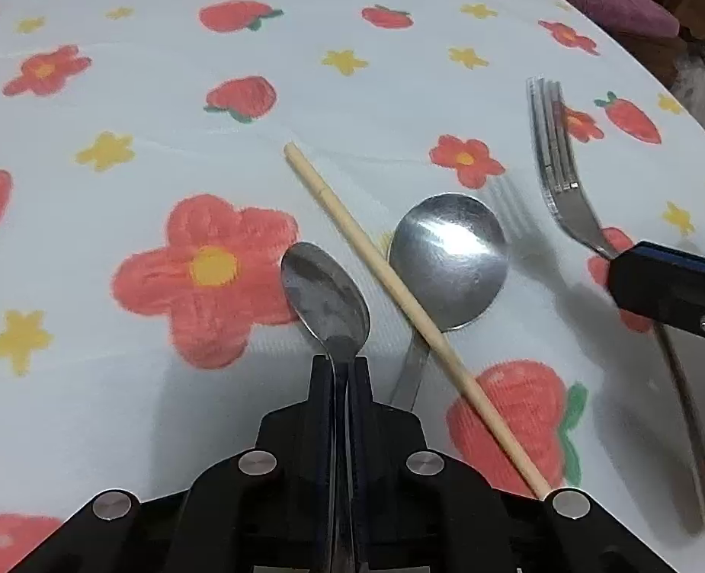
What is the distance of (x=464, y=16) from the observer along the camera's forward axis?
298mm

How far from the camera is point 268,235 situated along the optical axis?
16.9 cm

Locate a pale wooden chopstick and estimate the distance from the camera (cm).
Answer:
(410, 312), 15.4 cm

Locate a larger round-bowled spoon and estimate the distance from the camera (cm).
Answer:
[447,258], 15.2 cm

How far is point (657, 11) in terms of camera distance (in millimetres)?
726

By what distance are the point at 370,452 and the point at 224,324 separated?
0.08 meters

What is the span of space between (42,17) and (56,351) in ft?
0.90

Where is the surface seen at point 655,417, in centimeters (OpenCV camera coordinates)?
(11.7, 5.3, 14.9)

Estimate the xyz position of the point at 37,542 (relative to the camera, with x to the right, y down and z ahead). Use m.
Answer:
(-0.091, 0.078, 0.100)

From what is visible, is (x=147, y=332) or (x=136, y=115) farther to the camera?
(x=136, y=115)

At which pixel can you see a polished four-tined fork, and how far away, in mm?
(558, 162), 141 mm

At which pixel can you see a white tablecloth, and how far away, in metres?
(157, 56), 0.224 metres

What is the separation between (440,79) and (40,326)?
0.23 meters

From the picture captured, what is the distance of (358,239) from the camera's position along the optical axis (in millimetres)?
171

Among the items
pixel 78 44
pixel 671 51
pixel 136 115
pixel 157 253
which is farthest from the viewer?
pixel 671 51

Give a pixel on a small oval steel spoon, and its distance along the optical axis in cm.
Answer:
[325,298], 14.8 cm

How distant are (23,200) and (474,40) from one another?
0.28 m

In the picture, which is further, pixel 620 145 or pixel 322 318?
pixel 620 145

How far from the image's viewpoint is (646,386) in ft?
0.51

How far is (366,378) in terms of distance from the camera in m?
0.11

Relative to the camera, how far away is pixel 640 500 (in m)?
0.13

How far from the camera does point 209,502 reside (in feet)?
0.23
